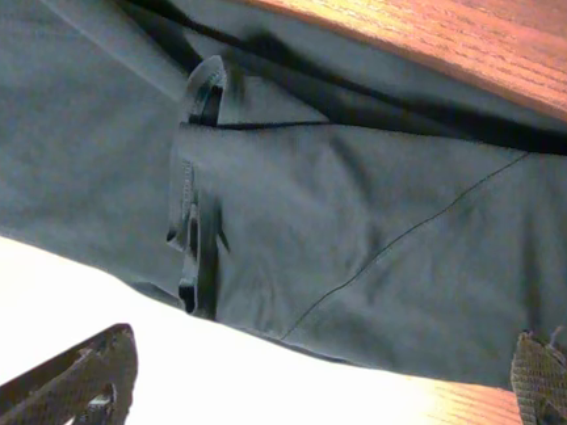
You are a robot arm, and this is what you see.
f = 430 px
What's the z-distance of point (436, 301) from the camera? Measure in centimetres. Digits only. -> 24.2
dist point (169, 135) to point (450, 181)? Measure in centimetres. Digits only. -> 16.5
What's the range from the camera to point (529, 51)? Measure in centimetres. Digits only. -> 21.4
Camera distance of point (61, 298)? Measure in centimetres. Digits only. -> 30.1
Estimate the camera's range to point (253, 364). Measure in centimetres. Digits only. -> 28.5
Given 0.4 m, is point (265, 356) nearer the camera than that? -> yes
